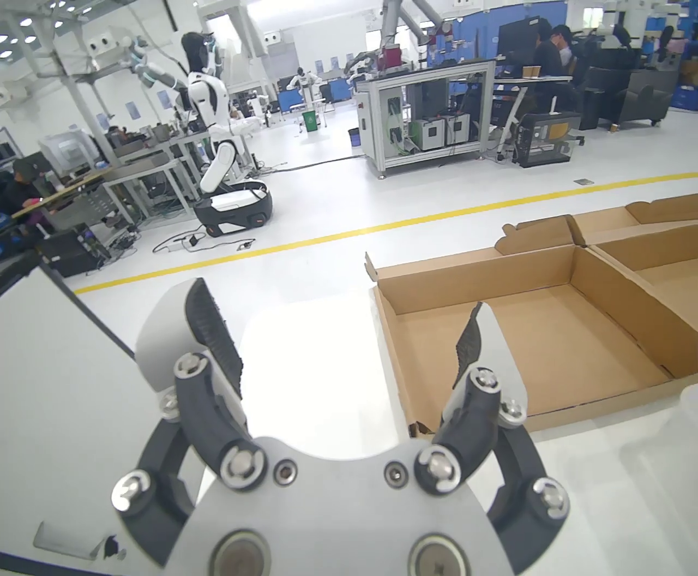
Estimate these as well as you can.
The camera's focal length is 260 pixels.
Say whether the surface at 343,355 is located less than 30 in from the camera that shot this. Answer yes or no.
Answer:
Yes.
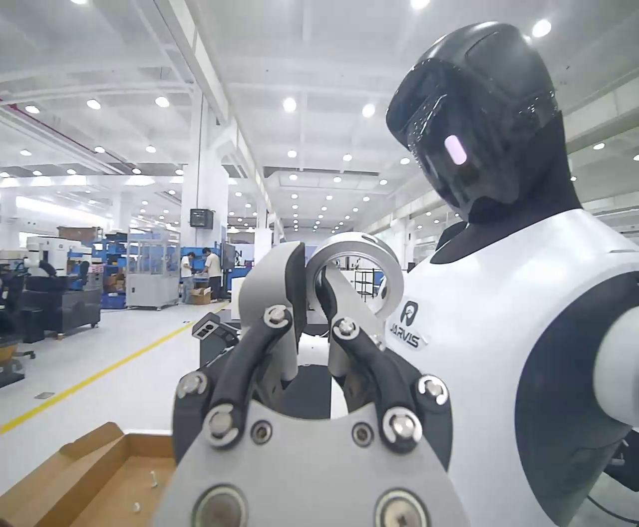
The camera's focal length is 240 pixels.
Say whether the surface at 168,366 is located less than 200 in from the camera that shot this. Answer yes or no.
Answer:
Yes.
